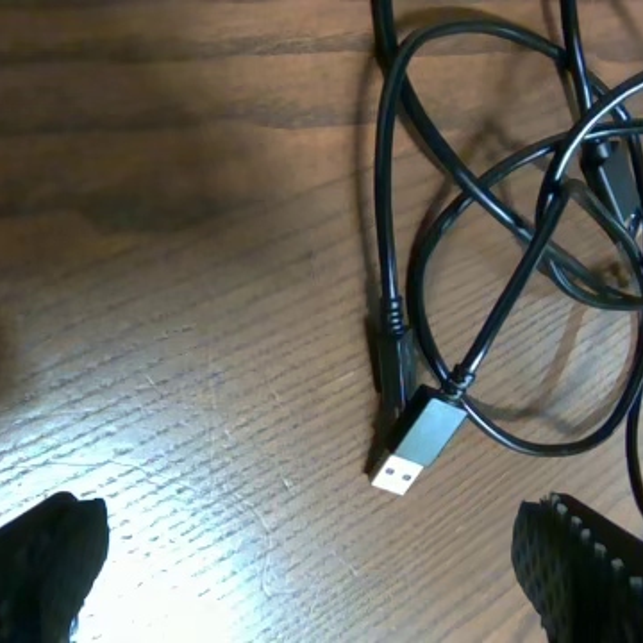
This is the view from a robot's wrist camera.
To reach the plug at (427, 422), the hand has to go right.
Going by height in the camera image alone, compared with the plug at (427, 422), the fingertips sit lower.
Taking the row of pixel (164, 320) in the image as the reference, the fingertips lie below it.
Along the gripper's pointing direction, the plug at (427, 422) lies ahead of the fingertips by 6.6 cm.
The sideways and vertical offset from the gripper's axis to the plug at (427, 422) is 3.3 cm to the right and 2.6 cm down.
